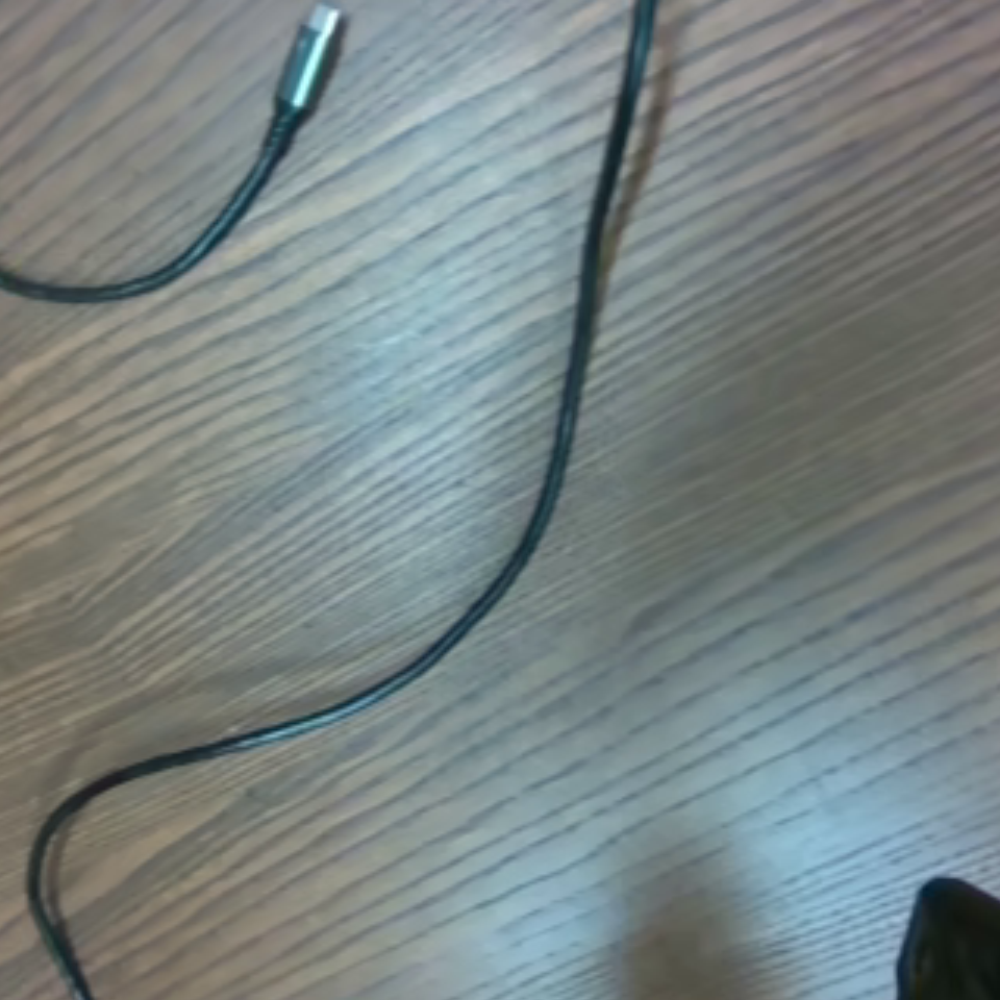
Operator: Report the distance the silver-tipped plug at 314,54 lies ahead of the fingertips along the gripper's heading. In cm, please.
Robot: 25.0
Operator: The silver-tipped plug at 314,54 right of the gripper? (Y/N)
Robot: N
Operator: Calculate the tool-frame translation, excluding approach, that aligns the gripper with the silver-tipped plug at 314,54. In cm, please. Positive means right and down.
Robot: -3.0, -8.1
